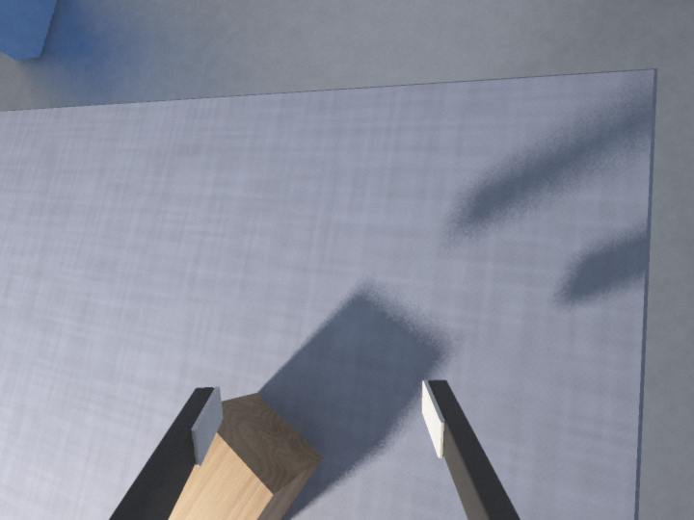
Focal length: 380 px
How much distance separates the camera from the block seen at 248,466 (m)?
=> The block seen at 248,466 is at a depth of 0.147 metres.
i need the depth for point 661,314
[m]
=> Relative to the camera, point 661,314 sits at a depth of 0.819 metres.
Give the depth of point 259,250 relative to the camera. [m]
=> The camera depth at point 259,250 is 0.221 metres.
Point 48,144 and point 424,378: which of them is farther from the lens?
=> Between point 48,144 and point 424,378, the one lying at greater depth is point 48,144.
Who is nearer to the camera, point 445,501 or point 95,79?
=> Of point 445,501 and point 95,79, the shallower in depth is point 445,501.
